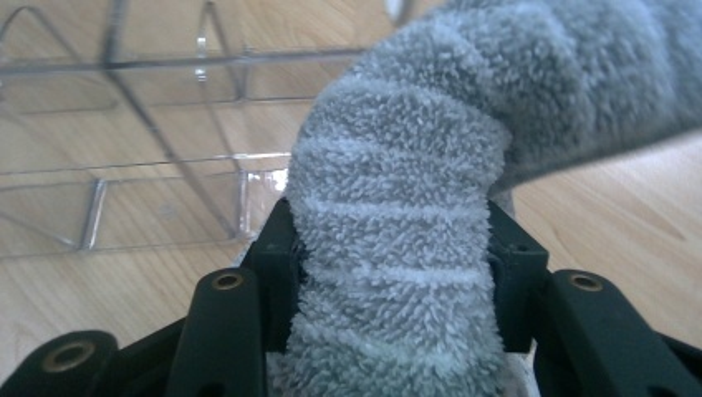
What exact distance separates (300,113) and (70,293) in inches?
6.21

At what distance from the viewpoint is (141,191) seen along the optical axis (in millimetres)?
203

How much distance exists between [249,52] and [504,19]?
22.3cm

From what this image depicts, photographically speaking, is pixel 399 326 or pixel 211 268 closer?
pixel 399 326

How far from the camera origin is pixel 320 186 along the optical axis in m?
0.077

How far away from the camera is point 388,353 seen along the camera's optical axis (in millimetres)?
64

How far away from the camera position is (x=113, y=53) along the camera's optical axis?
250 millimetres

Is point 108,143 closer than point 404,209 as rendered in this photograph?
No

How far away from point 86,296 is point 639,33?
0.227 m

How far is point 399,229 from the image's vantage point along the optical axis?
0.235 ft

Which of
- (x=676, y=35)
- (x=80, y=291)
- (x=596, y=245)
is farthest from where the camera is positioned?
(x=596, y=245)

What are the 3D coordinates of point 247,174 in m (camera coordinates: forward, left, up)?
(0.211, 0.060, 0.014)

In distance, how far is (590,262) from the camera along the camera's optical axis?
197mm

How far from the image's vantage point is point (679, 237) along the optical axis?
0.206m

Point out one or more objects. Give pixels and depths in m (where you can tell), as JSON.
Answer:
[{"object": "clear acrylic rack", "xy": [125, 149]}, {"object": "wooden table", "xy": [615, 205], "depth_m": 0.213}, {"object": "grey towel", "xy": [398, 273], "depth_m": 0.069}]

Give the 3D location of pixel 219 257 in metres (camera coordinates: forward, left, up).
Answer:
(0.188, 0.068, -0.031)

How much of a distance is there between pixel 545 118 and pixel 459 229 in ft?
0.094

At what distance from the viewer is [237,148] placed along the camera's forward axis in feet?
0.718
